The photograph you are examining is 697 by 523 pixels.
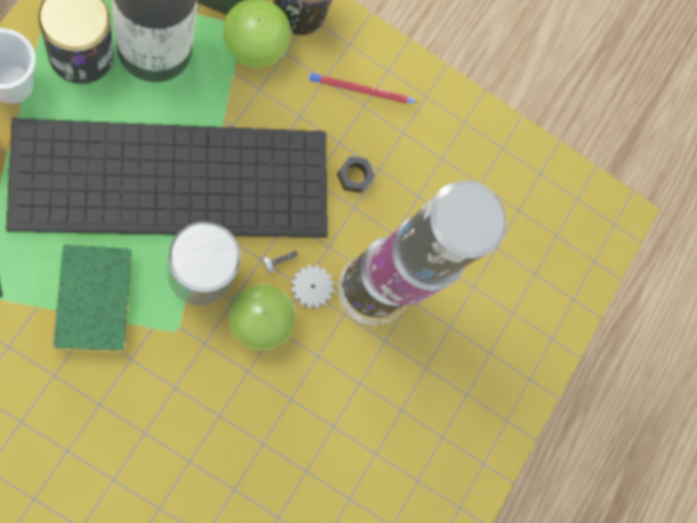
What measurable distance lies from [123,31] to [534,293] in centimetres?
57.1

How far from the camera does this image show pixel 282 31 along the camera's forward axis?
1.151m

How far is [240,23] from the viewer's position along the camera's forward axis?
1.139 meters

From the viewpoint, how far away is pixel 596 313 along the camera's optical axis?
1230mm

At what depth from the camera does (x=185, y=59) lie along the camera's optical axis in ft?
3.796

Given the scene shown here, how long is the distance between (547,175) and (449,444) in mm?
362

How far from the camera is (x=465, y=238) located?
81.4 centimetres

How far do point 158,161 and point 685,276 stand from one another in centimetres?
129.5

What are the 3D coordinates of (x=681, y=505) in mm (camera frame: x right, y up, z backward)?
(656, -481, -1953)

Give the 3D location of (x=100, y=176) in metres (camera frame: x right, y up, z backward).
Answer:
(-0.279, 0.096, -1.128)

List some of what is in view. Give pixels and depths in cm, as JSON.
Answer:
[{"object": "keyboard", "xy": [165, 179], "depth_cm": 114.2}, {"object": "pen", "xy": [361, 88], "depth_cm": 121.5}, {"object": "can", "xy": [76, 34], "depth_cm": 105.7}]

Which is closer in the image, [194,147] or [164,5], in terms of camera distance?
[164,5]

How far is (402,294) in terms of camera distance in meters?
0.981

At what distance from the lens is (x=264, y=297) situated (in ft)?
3.578

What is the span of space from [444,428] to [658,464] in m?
0.959

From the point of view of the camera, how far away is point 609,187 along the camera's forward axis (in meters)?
1.266
